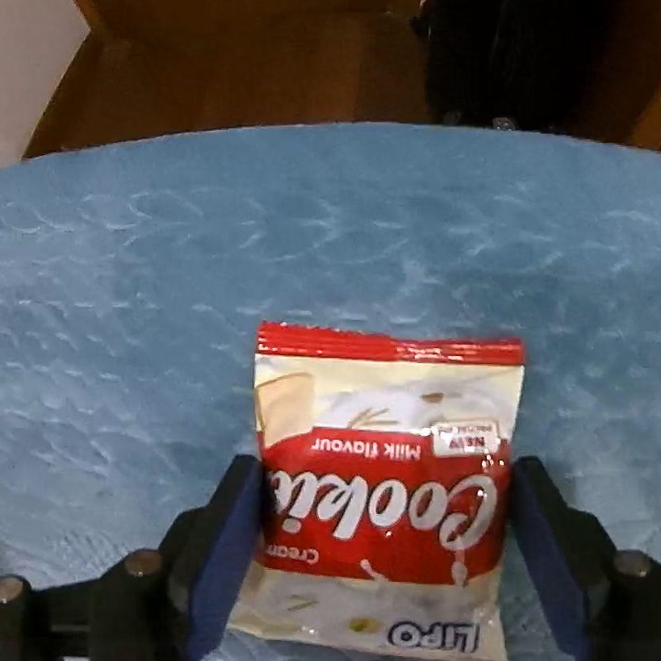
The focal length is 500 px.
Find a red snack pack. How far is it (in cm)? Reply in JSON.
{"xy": [382, 438], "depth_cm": 11.3}
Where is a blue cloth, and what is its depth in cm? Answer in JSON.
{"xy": [23, 373], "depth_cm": 12.9}
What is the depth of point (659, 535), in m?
0.111
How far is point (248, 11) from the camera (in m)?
1.053
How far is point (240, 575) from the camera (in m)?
0.091
